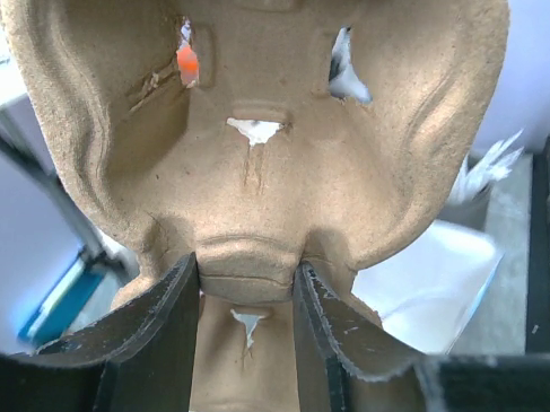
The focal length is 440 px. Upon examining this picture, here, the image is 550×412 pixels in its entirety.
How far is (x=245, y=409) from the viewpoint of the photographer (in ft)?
0.668

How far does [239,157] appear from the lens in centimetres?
14.4

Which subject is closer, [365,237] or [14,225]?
[365,237]

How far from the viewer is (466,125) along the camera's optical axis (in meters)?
0.102

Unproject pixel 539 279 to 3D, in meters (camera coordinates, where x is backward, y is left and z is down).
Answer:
(-0.606, -0.363, 0.101)

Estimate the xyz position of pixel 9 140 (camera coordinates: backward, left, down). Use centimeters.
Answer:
(-46.0, 28.0, -6.9)

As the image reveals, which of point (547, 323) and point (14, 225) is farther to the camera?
point (14, 225)

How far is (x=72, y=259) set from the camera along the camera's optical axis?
0.796 metres

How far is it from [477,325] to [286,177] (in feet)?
1.763

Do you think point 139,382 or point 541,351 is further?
point 541,351

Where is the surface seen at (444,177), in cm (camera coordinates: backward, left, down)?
(-11.2, -4.3, -0.7)

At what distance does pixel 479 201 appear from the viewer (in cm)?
53.6

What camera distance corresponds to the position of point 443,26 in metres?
0.095

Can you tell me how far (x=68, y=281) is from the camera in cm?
75.3

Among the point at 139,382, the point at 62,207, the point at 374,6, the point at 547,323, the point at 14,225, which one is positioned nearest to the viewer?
the point at 139,382

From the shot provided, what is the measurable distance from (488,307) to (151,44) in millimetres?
601

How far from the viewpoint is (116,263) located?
639 millimetres

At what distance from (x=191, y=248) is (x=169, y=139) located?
0.115 feet

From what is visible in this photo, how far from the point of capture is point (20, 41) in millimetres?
93

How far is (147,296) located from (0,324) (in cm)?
71.6

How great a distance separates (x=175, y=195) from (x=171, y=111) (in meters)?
0.026

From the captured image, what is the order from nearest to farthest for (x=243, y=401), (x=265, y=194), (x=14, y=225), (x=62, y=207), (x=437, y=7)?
(x=437, y=7) → (x=265, y=194) → (x=243, y=401) → (x=62, y=207) → (x=14, y=225)

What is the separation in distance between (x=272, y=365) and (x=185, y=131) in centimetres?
12.2
